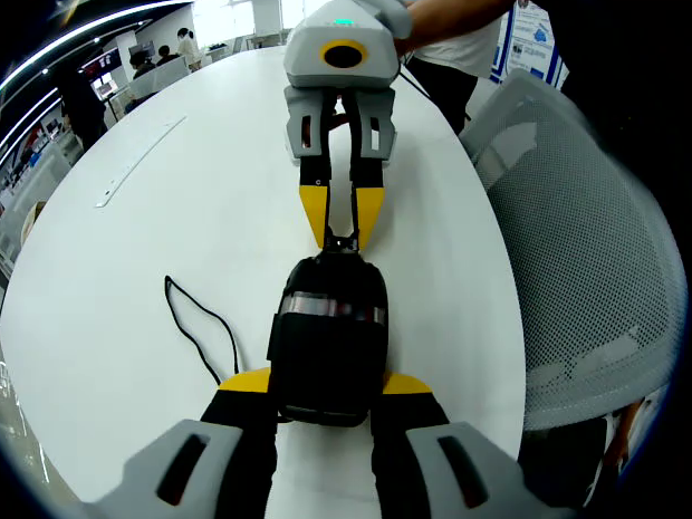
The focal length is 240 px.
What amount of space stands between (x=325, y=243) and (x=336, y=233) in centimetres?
3.6

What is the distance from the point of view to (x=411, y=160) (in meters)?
0.283

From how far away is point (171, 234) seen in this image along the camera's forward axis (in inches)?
7.88

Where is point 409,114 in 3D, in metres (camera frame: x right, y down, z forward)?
(0.123, -0.275, 0.378)

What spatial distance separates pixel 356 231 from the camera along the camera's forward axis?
0.592ft

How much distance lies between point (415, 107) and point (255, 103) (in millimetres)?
336

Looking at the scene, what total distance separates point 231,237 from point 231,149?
173mm

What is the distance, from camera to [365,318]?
9.0 centimetres

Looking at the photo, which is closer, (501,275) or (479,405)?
(479,405)

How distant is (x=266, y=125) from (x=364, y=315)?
1.190 feet

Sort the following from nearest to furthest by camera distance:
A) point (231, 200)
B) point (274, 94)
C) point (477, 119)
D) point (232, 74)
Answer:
point (231, 200)
point (477, 119)
point (274, 94)
point (232, 74)

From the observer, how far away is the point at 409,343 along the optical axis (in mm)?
160

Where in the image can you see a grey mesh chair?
(579, 250)

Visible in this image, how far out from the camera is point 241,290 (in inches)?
6.86

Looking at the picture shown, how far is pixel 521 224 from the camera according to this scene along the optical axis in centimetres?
24.7

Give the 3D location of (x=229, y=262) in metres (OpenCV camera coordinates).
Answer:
(-0.100, 0.003, 0.187)

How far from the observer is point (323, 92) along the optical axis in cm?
15.3

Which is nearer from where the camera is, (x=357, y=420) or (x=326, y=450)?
(x=357, y=420)
